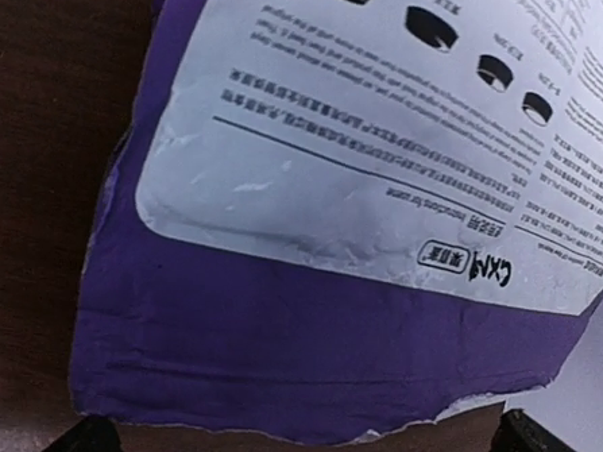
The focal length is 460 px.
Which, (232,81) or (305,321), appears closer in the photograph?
(232,81)

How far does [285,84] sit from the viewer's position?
0.108m

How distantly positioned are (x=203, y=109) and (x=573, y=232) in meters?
0.169

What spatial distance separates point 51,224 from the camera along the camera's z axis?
0.390 feet

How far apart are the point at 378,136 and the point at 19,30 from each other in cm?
11.0

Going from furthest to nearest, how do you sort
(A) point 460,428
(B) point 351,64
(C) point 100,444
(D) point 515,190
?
(A) point 460,428 → (D) point 515,190 → (B) point 351,64 → (C) point 100,444

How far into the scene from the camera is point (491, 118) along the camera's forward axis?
135 millimetres

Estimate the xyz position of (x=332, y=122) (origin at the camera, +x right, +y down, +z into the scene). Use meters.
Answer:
(0.008, -0.027, 0.115)

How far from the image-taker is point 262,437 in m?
0.162

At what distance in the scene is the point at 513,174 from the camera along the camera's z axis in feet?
0.497

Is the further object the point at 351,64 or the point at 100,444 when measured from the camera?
the point at 351,64

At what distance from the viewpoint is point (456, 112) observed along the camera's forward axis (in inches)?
5.05

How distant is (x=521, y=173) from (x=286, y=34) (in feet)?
0.333

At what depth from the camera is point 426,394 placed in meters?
0.169

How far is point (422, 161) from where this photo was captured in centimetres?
13.2

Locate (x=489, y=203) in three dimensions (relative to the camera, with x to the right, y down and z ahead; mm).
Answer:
(66, -8, 153)

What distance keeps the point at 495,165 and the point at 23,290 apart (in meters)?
0.155

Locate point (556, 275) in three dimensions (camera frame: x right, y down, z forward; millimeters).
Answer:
(119, 25, 190)

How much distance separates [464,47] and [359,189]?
0.170 feet

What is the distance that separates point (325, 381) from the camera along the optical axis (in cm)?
14.6

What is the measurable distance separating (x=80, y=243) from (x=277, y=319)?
6.2 centimetres

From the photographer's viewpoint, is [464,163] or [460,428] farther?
[460,428]

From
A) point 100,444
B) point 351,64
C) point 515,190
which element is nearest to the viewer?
point 100,444
